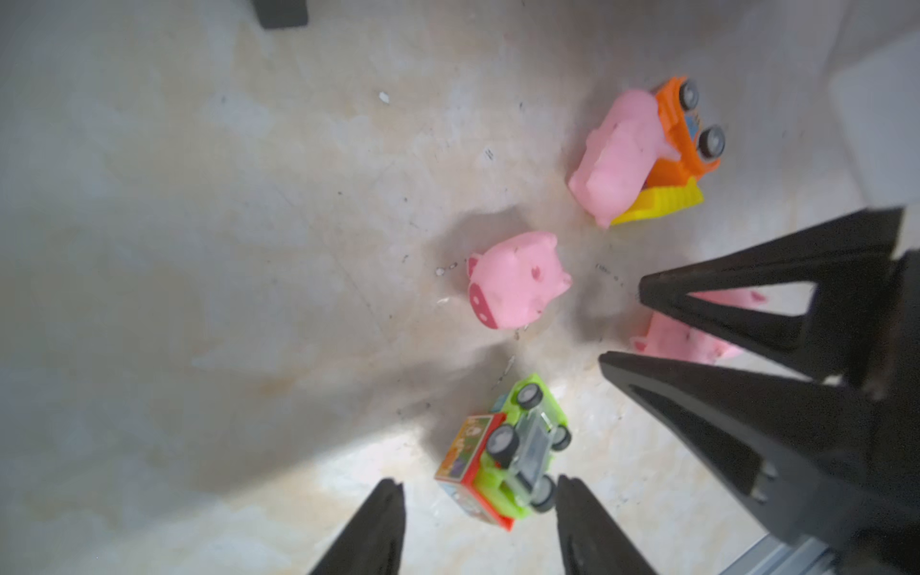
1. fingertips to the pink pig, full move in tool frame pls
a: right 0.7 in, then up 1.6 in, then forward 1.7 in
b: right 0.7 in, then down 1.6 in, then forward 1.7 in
a: right 0.7 in, then up 1.6 in, then forward 1.7 in
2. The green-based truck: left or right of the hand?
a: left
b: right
b: right
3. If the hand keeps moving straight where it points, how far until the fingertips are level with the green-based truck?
0.4 in
